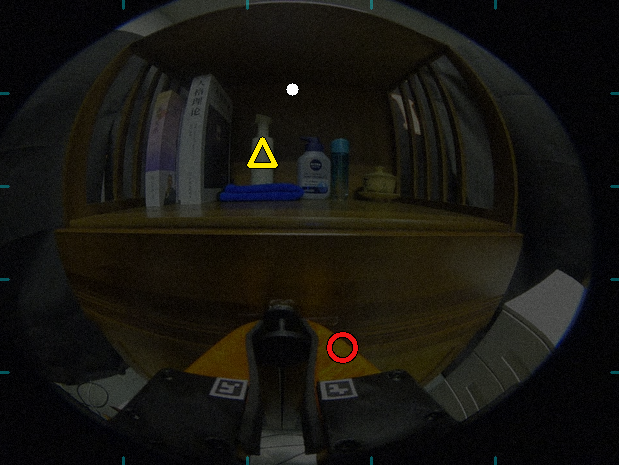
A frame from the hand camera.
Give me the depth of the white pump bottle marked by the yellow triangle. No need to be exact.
361 millimetres.
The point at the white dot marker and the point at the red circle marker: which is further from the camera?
The point at the white dot marker.
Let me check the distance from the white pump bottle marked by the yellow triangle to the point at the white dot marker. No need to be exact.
269 millimetres.
